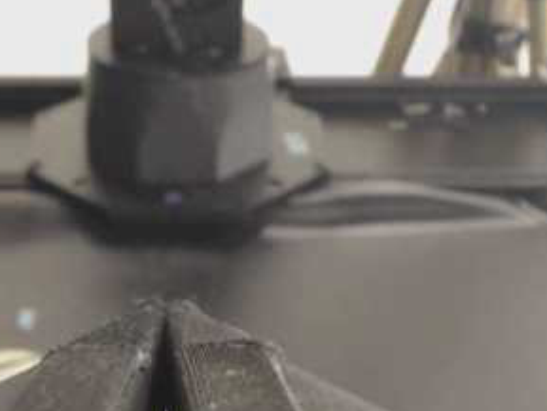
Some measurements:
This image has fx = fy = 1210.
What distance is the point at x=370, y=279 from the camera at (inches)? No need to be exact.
30
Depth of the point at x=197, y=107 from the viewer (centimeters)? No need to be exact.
78
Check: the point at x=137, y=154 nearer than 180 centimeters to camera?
yep
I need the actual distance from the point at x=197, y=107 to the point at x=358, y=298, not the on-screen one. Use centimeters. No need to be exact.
16
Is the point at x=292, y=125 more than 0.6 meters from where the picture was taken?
yep
